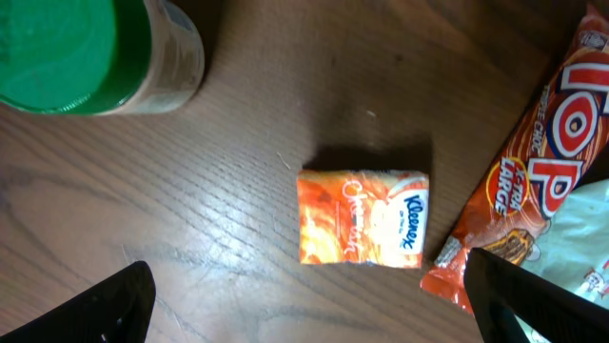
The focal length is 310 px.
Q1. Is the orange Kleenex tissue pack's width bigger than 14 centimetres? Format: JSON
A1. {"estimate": false}

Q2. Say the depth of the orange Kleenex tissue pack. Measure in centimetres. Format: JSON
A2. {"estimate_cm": 16.7}

